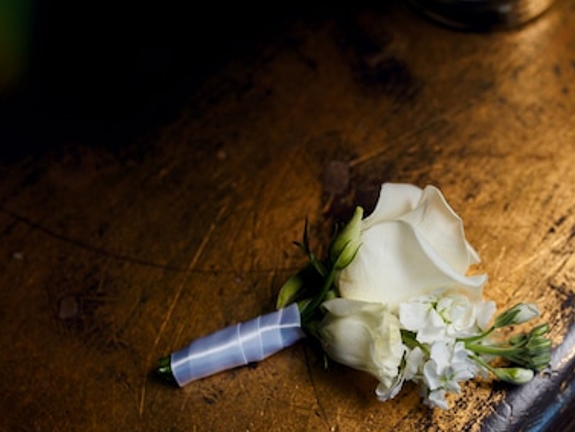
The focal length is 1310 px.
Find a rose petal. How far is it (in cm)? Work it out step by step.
Pixel: (400, 267)
Opposite edges: (348, 266), (485, 275)
Apparent span = √((485 − 348)² + (275 − 266)²) = 137 px
Physical span ≈ 4.1 cm
Distance from the camera = focal length × physical span / apparent span = 1310 × 4.1 / 137 = 39.2 cm
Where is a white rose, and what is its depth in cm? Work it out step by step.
Pixel: (411, 249)
Opposite edges: (337, 277), (462, 231)
Apparent span = √((462 − 337)² + (277 − 231)²) = 133 px
Physical span ≈ 4.0 cm
Distance from the camera = focal length × physical span / apparent span = 1310 × 4.0 / 133 = 39.4 cm
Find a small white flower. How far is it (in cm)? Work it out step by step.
Pixel: (444, 316)
Opposite edges: (398, 316), (493, 313)
Apparent span = √((493 − 398)² + (316 − 313)²) = 95 px
Physical span ≈ 2.8 cm
Distance from the camera = focal length × physical span / apparent span = 1310 × 2.8 / 95 = 38.6 cm
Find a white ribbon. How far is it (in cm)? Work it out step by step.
Pixel: (238, 345)
Opposite edges: (173, 371), (299, 321)
Apparent span = √((299 − 173)² + (371 − 321)²) = 136 px
Physical span ≈ 4.3 cm
Distance from the camera = focal length × physical span / apparent span = 1310 × 4.3 / 136 = 41.4 cm
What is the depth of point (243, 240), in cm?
44.1
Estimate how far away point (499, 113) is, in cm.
47.1
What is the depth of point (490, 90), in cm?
47.7
